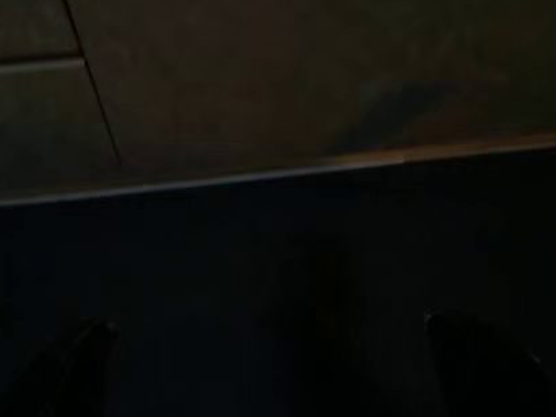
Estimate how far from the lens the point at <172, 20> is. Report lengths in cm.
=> I'd estimate 36.2 centimeters.
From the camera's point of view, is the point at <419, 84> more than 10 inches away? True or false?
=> True
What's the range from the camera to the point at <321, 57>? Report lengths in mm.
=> Roughly 436 millimeters from the viewpoint.
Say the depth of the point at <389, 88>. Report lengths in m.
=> Depth: 0.506 meters.
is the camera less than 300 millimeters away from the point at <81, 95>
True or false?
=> False
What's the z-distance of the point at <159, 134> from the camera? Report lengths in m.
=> I'd estimate 0.517 meters.
